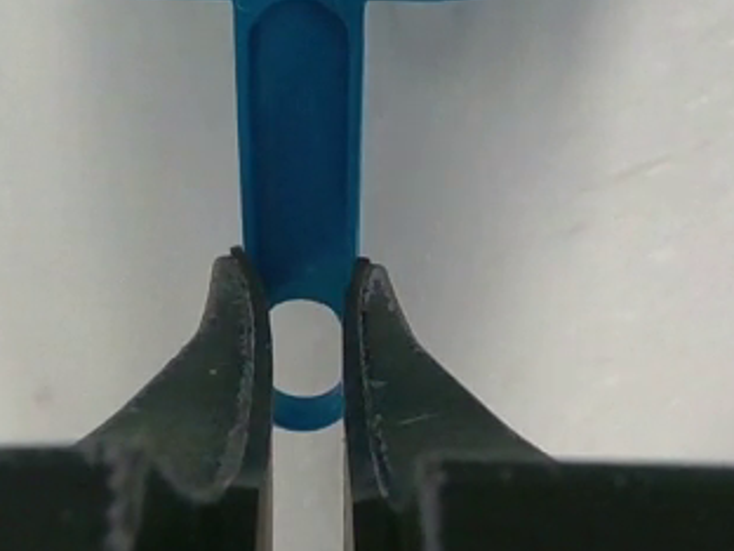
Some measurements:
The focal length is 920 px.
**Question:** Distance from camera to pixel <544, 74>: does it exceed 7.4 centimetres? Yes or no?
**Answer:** Yes

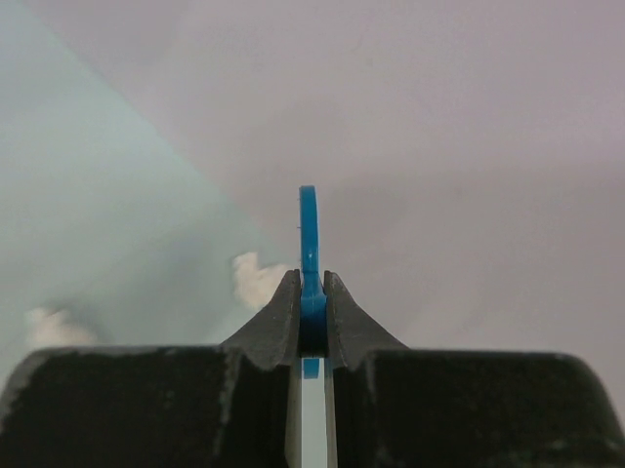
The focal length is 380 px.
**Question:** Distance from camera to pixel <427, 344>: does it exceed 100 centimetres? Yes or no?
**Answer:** No

